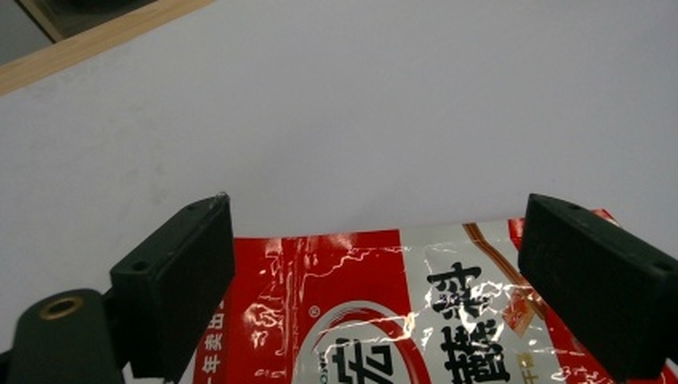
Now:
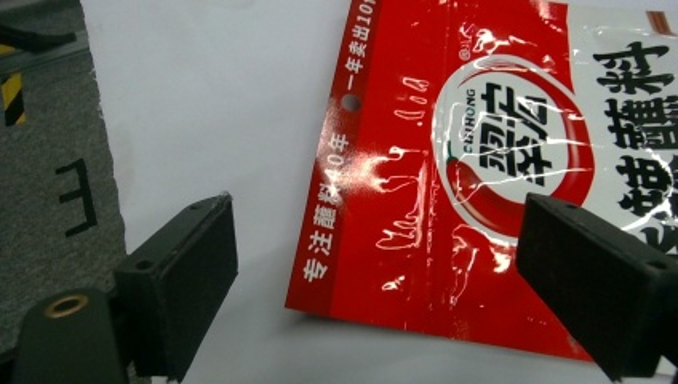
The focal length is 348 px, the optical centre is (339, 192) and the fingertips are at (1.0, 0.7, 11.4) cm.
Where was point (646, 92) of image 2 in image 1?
[472, 315]
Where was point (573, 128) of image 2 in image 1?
[415, 373]
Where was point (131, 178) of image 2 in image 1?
out of view
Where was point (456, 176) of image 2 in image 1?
out of view
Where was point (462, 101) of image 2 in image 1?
[317, 368]
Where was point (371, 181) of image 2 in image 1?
out of view
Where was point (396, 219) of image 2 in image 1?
out of view
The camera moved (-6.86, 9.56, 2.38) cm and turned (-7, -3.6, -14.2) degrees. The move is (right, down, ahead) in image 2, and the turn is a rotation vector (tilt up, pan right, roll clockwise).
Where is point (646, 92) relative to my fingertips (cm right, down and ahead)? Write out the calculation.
Same point in image 1: (472, 315)
Lens distortion: small
Corrected for the turn = (472, 315) rotated by (7, 3.6, 14.2) degrees = (463, 302)
Disparity in y = 302 - 92 = 210 px
Pixels from centre = 302 - 192 = 110 px
Depth = (focal length * move down - pixels from centre * move ahead) / disparity = (348 * 9.56 - 110 * 2.38) / 210 = (3326.88 - 261.8) / 210 = 3065.08 / 210 = 14.6 cm
Right of the camera = (x - centre x) * depth / focal length = (646 - 339) * 14.6 / 348 = 12.9 cm
Down from the camera = (y - centre y) * depth / focal length = (92 - 192) * 14.6 / 348 = -4.2 cm
Offset = (right, down, depth) - fingertips = (12.9, -4.2, 14.6) - (1.0, 0.7, 11.4) = (11.9, -4.9, 3.2) cm
Between the fingers? no
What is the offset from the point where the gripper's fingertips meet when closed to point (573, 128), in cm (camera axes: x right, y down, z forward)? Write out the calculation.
Same point in image 1: (415, 373)
Lens distortion: small
Corrected for the turn = (415, 373) rotated by (7, 3.6, 14.2) degrees = (393, 339)
Disparity in y = 339 - 128 = 211 px
Pixels from centre = 339 - 192 = 147 px
Depth = (focal length * move down - pixels from centre * move ahead) / disparity = (348 * 9.56 - 147 * 2.38) / 211 = (3326.88 - 349.86) / 211 = 2977.02 / 211 = 14.1 cm
Right of the camera = (x - centre x) * depth / focal length = (573 - 339) * 14.1 / 348 = 9.5 cm
Down from the camera = (y - centre y) * depth / focal length = (128 - 192) * 14.1 / 348 = -2.6 cm
Offset = (right, down, depth) - fingertips = (9.5, -2.6, 14.1) - (1.0, 0.7, 11.4) = (8.5, -3.3, 2.7) cm
Between the fingers? no
